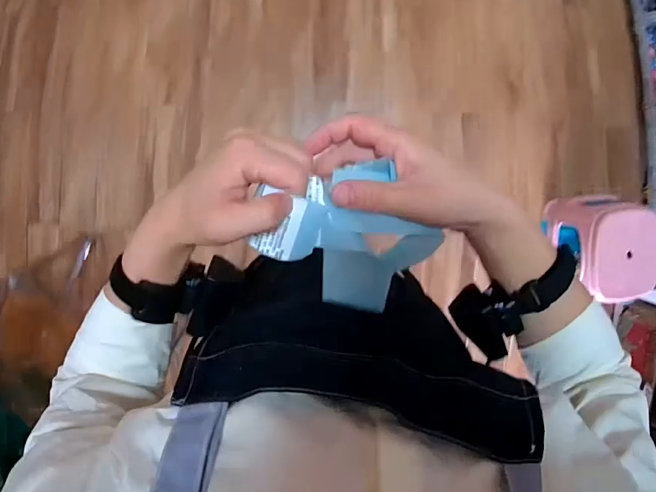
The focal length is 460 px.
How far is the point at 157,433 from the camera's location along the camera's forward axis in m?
0.221

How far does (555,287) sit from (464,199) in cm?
11.3

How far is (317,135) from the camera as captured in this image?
12.35 inches

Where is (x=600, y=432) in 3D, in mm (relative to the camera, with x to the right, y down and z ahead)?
(188, 133, 253)

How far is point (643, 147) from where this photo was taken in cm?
118.3

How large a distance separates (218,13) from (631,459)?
1439 millimetres

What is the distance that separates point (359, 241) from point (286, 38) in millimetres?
1125

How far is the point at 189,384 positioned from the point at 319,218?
0.131m

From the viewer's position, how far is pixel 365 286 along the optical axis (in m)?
0.344

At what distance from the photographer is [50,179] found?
1.322 meters

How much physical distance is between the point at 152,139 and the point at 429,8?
37.35 inches

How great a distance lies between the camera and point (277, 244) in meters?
0.296

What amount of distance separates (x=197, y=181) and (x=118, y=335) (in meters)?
0.144

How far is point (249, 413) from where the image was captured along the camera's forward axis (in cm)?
23.1

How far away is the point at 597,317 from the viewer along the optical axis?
1.054ft

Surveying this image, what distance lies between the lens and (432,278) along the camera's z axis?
1297 mm

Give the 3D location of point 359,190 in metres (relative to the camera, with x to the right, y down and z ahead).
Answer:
(0.020, -0.035, 0.289)

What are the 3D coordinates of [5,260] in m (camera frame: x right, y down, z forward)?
(-1.147, 0.093, 1.341)
